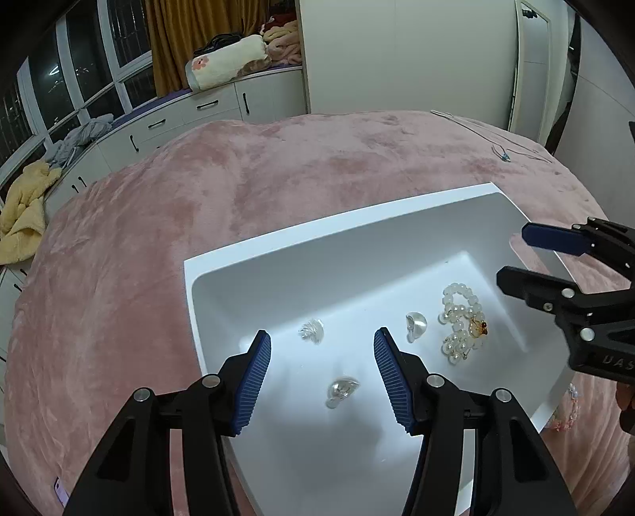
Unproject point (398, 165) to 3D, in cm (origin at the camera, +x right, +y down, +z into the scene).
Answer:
(12.6, -17.3, 34.9)

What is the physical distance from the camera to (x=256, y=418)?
16.4cm

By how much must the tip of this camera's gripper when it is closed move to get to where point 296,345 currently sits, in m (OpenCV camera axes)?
(-0.020, 0.026, 0.071)

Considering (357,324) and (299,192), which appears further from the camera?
(299,192)

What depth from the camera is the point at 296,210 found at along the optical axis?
0.922 feet

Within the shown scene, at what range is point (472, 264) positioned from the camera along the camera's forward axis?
0.256 m

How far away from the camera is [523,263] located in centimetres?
19.0

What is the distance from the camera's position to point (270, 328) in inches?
7.92

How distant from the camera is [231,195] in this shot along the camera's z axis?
12.57 inches

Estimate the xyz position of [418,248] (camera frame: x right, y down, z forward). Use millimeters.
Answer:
(86, -22, 201)

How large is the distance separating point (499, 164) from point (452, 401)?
1.627 feet

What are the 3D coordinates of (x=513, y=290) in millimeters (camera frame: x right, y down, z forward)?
(112, 9, 109)

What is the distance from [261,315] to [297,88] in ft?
4.363

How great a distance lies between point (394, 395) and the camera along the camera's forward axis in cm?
8.4

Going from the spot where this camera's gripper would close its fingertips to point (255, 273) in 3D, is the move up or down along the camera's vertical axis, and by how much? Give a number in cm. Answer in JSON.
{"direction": "up", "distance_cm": 3.5}

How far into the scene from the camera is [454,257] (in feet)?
0.845

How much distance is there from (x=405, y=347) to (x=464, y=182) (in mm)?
295

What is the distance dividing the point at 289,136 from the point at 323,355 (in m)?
0.406

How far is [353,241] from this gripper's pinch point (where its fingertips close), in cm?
6.4

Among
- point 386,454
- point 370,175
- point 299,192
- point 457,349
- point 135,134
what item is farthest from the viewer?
point 135,134

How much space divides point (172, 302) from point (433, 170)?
406 millimetres

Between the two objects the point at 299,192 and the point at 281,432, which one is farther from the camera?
the point at 299,192

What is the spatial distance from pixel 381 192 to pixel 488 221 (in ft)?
0.491

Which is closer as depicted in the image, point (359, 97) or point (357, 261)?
point (357, 261)

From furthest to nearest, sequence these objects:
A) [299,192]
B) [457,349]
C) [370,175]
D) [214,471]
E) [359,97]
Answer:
[359,97] > [370,175] > [299,192] > [457,349] > [214,471]

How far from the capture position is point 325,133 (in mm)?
427

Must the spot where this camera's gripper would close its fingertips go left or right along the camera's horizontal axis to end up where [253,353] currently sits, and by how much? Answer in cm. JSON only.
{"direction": "left", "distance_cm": 2.7}
